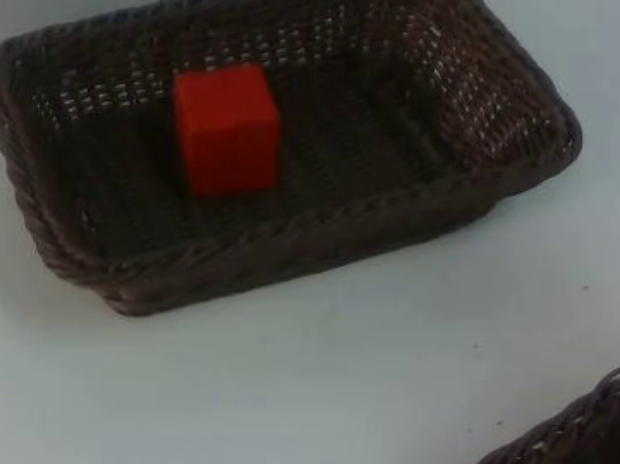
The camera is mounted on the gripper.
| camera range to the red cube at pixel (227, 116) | 22.2 in |
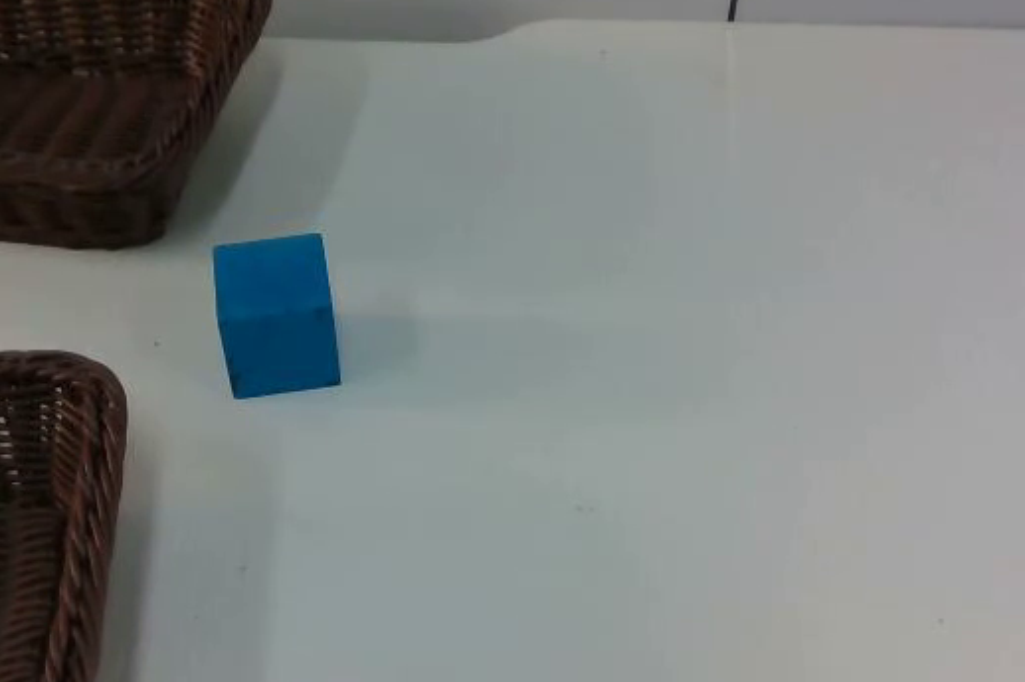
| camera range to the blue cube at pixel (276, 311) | 19.7 in |
